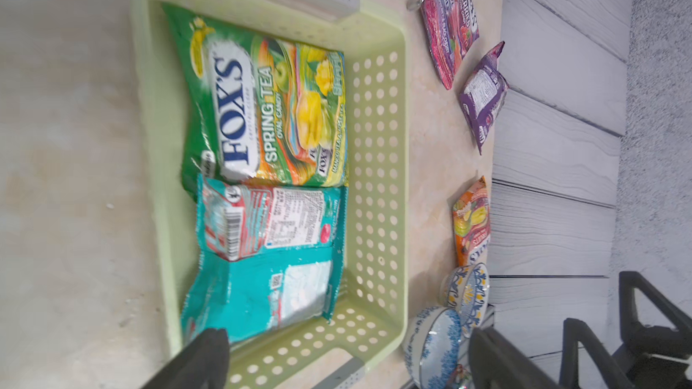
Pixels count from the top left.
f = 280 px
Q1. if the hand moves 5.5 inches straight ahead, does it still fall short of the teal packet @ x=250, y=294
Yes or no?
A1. no

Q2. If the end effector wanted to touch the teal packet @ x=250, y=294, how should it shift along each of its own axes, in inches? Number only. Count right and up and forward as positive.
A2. [-2.9, -3.8, 4.0]

